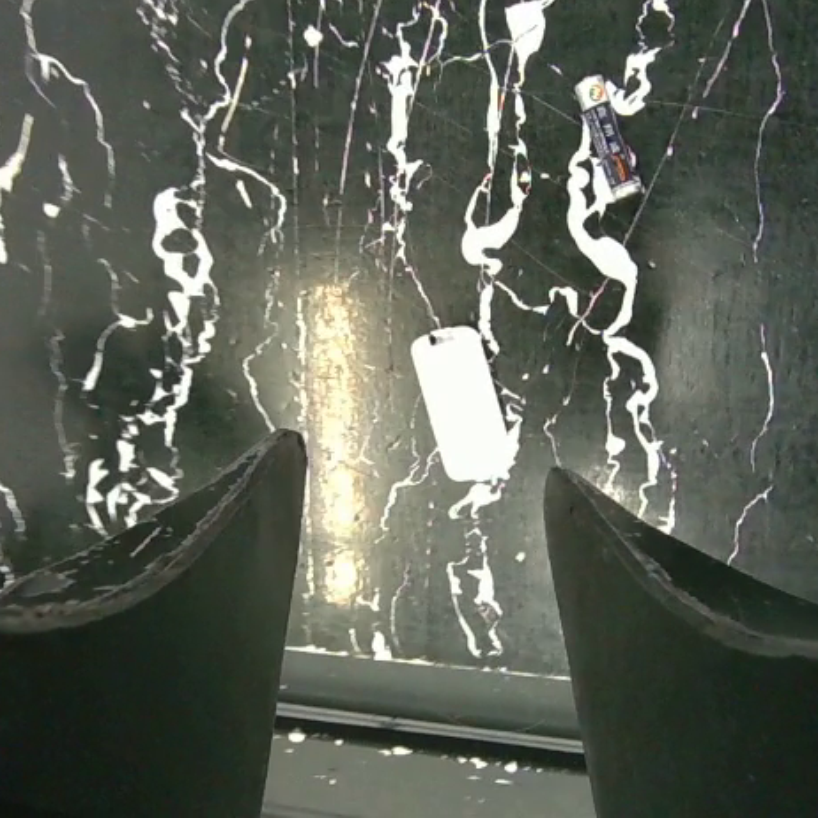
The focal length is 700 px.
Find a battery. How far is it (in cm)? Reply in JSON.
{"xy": [615, 154], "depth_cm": 23.9}
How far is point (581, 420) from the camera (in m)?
0.27
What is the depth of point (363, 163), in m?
0.27
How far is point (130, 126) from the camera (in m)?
0.28
